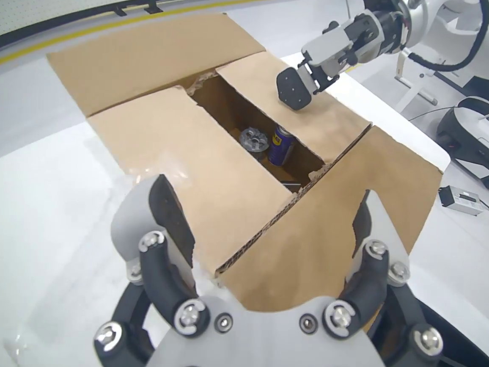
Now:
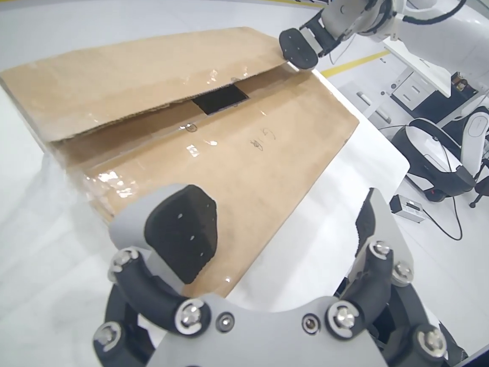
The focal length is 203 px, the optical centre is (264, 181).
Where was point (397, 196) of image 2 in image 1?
[448, 188]
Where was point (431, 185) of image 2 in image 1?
out of view
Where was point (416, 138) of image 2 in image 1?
[466, 120]
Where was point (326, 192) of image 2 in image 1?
hidden
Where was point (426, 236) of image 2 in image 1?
[485, 230]
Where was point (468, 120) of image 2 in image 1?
out of view
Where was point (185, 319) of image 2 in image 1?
on the gripper
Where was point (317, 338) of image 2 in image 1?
on the gripper
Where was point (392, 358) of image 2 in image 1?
on the gripper
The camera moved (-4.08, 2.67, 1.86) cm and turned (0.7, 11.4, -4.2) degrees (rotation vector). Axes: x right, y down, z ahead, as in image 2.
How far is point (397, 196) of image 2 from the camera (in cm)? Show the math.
Match in image 1: (448, 188)
Lens distortion: too large to triangulate
Depth ≈ 143.6 cm
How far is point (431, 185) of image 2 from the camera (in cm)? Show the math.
Match in image 1: out of view, so can't triangulate
Depth ≈ 159.4 cm
